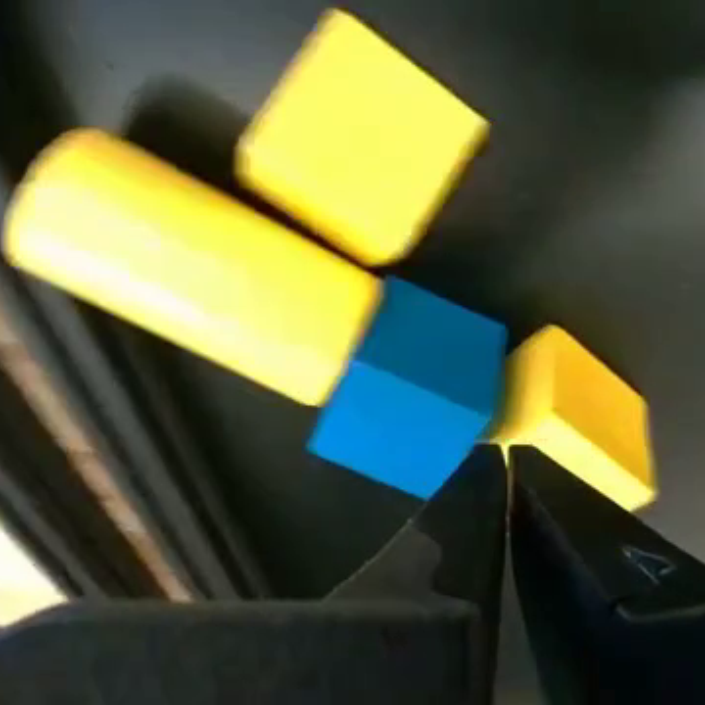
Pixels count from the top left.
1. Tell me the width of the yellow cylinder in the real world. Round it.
3 cm
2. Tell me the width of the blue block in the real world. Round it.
3 cm
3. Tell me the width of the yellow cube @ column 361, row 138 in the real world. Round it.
3 cm
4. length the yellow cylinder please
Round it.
6 cm
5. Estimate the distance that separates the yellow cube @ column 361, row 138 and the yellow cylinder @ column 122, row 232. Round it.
4 cm
